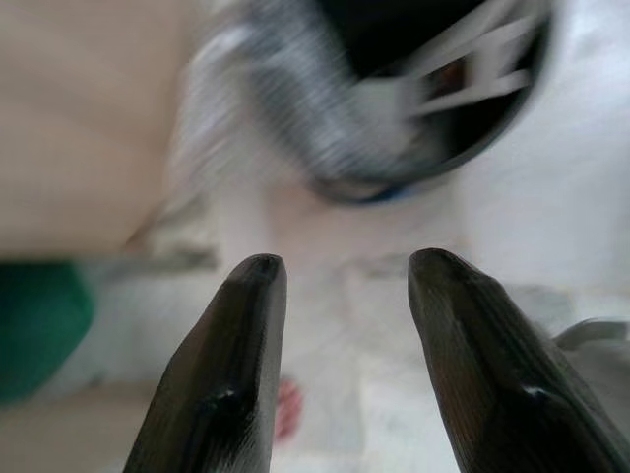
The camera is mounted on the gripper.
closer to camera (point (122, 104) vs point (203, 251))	Point (122, 104)
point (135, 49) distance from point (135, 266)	54.8 cm
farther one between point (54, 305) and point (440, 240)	Point (54, 305)
